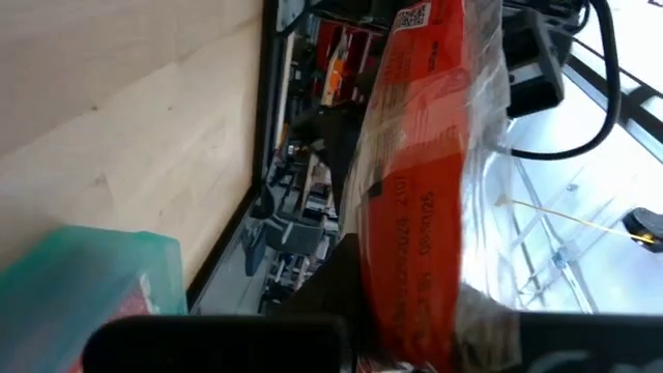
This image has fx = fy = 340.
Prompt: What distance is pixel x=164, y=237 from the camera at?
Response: 0.21 meters

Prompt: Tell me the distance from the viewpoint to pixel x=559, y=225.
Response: 3.37 meters

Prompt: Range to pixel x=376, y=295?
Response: 0.07 meters

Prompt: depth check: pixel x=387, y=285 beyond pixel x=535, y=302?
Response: no

